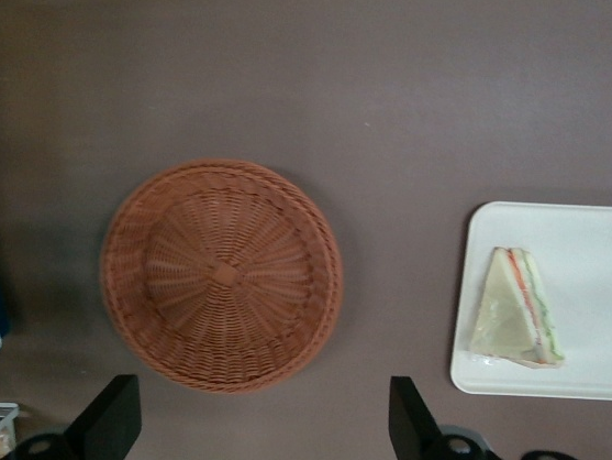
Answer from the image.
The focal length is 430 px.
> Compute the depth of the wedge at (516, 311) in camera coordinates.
56.6 cm.
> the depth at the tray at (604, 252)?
55.5 cm.
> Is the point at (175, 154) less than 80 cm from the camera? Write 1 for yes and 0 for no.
1
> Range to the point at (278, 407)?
60.1 cm.
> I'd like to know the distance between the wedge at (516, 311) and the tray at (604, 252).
13.4 cm.
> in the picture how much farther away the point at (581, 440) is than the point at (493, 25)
9.0 cm.
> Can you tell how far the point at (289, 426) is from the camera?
60.6 cm.
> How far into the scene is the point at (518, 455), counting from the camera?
60.9 cm.
